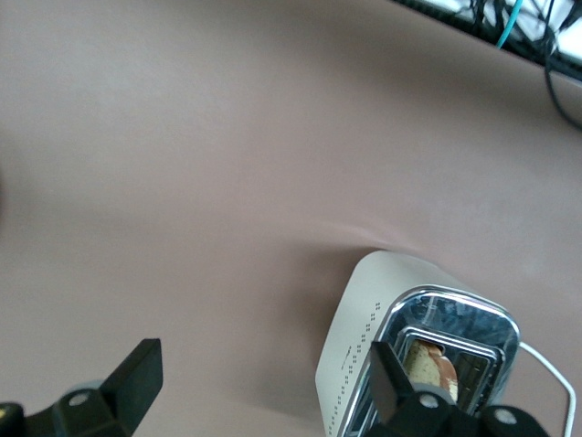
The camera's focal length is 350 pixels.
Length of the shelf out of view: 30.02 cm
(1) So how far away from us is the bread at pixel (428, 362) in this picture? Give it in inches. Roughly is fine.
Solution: 14 inches
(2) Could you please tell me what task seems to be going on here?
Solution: Handling bread in a toaster
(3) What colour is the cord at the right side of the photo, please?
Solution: The cord at the right side is white.
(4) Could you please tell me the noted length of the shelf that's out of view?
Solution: 30.02 cm
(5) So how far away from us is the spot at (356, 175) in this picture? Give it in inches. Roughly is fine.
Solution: 20 inches
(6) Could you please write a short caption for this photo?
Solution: A kitchen appliance with a slice of bread in it sits on a plain surface near a black gripper.
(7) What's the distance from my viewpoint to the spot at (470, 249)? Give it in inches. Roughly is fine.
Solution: 21 inches
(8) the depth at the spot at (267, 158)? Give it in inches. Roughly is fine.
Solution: 19 inches
